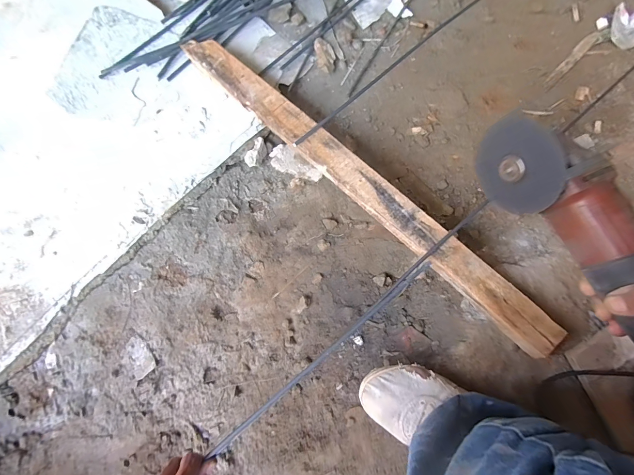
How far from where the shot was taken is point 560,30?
67.9cm

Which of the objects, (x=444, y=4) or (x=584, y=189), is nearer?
(x=584, y=189)

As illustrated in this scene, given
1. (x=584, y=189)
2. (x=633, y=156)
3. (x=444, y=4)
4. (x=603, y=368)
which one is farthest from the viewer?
(x=444, y=4)

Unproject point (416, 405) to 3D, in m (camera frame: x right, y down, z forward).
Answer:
(0.145, 0.246, 0.446)

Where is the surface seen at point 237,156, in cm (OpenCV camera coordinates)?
(-15.4, -15.7, 59.3)

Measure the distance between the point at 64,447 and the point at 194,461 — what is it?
0.278m

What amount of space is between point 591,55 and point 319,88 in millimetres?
608

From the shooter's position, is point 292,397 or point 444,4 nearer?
point 292,397

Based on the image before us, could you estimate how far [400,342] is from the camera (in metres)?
0.533

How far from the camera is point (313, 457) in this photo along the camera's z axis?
0.489 meters

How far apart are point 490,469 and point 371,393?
0.317m

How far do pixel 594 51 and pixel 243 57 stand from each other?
0.771 meters

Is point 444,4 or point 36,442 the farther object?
point 444,4

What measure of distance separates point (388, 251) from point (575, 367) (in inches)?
13.10

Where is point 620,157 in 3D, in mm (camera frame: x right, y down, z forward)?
(591, -156, 592)

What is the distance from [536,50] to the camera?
67.7 centimetres

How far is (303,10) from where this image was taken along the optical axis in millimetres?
693

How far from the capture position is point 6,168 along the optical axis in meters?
0.539

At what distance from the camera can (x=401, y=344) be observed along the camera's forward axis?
533 millimetres

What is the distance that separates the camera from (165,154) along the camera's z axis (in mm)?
573

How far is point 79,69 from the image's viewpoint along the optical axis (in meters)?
0.572

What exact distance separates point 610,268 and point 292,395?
1.539 ft

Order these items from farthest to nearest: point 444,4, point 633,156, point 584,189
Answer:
1. point 444,4
2. point 633,156
3. point 584,189
